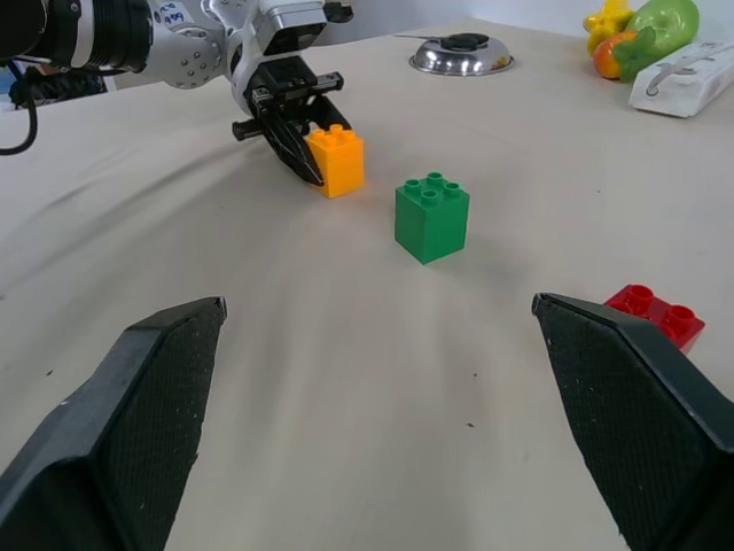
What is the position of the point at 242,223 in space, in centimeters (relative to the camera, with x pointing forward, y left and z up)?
(32.4, 8.3, 3.6)

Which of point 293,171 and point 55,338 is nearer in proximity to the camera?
point 55,338

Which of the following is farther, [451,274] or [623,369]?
[451,274]

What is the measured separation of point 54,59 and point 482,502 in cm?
36.9

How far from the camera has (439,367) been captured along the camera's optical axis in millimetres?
212

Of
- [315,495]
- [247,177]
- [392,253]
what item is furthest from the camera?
[247,177]

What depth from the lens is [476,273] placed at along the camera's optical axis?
0.26m

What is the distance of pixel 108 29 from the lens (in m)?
0.31

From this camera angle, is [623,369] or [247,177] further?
[247,177]

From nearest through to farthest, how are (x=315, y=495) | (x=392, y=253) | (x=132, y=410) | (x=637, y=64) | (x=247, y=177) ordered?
(x=132, y=410)
(x=315, y=495)
(x=392, y=253)
(x=247, y=177)
(x=637, y=64)

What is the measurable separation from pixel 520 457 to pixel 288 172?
285 millimetres

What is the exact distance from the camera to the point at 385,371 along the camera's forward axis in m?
0.21

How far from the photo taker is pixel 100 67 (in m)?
0.33

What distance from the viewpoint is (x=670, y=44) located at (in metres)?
0.51

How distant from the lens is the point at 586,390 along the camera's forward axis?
0.271 feet

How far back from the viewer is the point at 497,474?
170 millimetres

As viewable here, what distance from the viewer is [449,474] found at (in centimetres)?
17.1

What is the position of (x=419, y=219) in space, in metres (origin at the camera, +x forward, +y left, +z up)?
(0.264, -0.035, 0.031)

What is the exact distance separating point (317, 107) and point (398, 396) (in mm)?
267

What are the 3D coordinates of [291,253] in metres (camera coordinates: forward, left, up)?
(0.293, 0.043, 0.013)

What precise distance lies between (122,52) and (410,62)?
415mm

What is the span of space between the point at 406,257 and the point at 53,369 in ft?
0.66

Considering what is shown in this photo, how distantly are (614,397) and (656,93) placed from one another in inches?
18.74
